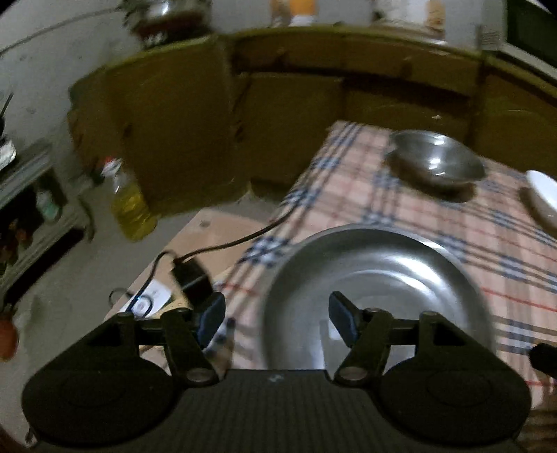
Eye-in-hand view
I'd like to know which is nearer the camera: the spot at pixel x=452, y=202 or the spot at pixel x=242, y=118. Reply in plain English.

the spot at pixel x=452, y=202

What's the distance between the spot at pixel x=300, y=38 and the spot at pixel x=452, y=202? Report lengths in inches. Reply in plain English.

It's about 23.8 in.

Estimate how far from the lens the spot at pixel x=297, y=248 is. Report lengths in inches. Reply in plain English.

About 9.2 in.

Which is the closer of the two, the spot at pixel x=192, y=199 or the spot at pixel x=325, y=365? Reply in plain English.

Looks like the spot at pixel x=325, y=365.

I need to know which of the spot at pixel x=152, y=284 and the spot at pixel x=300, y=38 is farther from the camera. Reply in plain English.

That would be the spot at pixel x=300, y=38.

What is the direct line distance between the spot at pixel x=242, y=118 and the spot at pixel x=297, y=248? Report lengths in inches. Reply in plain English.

Roughly 30.8 in in a straight line.

